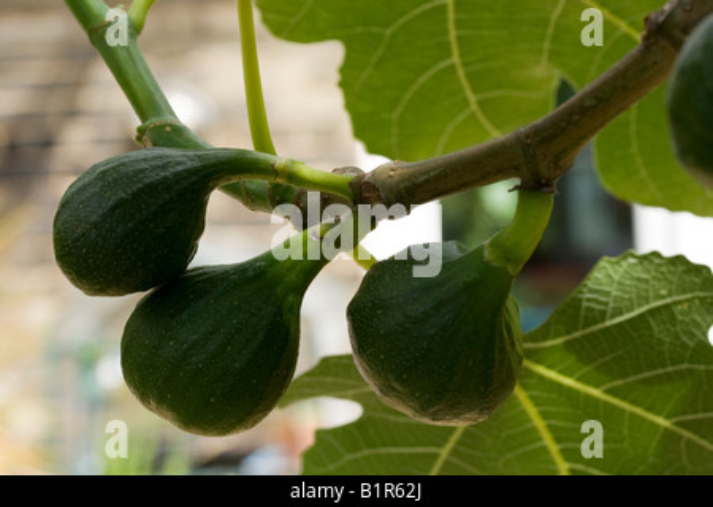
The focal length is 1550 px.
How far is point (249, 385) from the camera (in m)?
0.377
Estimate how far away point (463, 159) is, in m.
0.339
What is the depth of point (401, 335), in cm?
36.4
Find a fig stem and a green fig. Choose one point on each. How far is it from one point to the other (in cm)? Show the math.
Fig stem: at (522, 230), depth: about 36.4 cm
Green fig: at (447, 324), depth: about 36.6 cm
Offset across the image: about 2.8 cm
Depth offset = 36.6 - 36.4 = 0.2 cm
Straight-line distance = sqrt(offset across the image^2 + depth offset^2) = sqrt(2.8^2 + 0.2^2) = 2.8 cm
